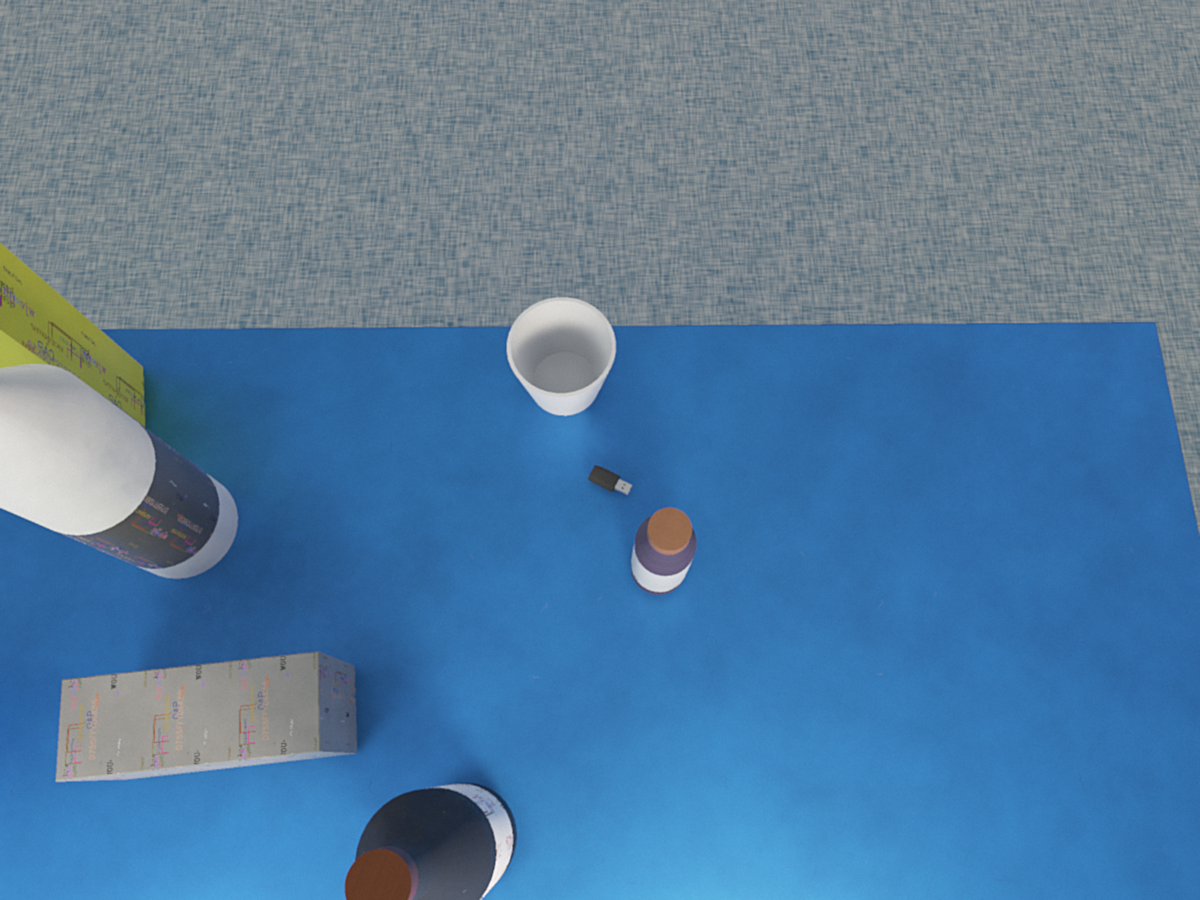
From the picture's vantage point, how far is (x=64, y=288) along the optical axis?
1.659 meters

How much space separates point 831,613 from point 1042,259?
118.2 cm

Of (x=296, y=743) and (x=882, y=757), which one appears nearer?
(x=296, y=743)

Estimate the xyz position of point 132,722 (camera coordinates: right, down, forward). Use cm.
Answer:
(-31.2, 18.2, 64.1)

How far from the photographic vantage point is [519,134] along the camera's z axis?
5.770 feet

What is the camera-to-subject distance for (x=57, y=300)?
2.290 feet

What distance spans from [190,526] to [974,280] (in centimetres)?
139.7

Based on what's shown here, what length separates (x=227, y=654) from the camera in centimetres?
75.6

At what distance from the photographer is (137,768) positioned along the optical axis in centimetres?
63.2

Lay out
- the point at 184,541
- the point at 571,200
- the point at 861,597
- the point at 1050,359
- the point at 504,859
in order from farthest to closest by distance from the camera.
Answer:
the point at 571,200
the point at 1050,359
the point at 861,597
the point at 184,541
the point at 504,859

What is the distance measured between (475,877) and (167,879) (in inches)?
12.59

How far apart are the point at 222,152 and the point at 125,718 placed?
1369mm

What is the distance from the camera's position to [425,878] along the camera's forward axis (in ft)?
1.524

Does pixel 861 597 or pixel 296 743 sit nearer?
pixel 296 743

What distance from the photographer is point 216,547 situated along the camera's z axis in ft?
2.499

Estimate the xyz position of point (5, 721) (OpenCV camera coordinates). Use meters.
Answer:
(-0.458, 0.209, 0.740)

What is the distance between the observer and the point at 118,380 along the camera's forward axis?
2.551ft
